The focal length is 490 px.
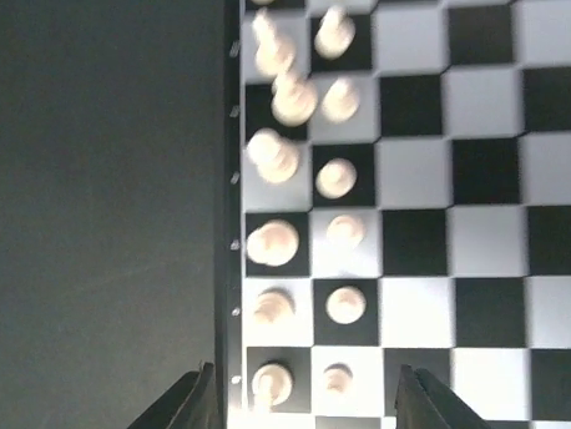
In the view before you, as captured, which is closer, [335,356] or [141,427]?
[141,427]

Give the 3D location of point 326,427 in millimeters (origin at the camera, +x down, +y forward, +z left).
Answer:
(97, 220, -19)

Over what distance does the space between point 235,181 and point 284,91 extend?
49mm

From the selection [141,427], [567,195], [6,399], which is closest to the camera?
[141,427]

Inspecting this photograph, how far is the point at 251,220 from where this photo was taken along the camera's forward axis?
0.232m

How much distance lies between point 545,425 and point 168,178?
0.212 m

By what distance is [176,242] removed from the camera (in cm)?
25.3

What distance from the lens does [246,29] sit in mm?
239

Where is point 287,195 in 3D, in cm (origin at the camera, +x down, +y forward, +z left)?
(-0.9, 23.0, -0.1)

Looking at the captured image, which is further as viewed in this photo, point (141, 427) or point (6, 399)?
point (6, 399)

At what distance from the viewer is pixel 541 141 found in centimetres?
21.5

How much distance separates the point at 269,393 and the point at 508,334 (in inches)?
4.27

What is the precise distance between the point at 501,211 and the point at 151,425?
189 millimetres

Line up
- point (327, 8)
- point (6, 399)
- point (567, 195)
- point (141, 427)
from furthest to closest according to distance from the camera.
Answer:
point (6, 399) → point (327, 8) → point (567, 195) → point (141, 427)

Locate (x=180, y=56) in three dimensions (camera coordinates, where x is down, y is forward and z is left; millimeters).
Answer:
(-83, 260, 56)

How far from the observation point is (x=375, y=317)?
8.66 inches

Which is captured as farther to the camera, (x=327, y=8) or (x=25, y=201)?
(x=25, y=201)

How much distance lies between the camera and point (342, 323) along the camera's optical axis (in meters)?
0.222

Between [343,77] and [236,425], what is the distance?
0.171 meters

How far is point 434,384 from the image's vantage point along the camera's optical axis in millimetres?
80

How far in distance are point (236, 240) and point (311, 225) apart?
3.6 cm

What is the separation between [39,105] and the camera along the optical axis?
27.0 cm

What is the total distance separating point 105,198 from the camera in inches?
10.26
